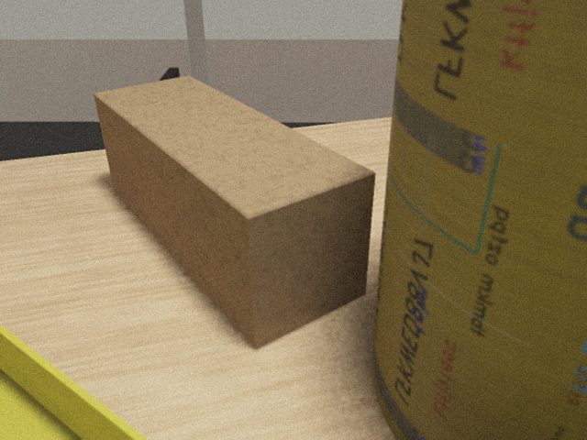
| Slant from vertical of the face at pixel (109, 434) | 0 deg |
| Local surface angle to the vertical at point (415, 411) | 1 deg |
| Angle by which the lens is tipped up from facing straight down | 58 deg |
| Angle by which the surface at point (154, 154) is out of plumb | 0 deg |
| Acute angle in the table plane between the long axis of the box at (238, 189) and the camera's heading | 35 deg |
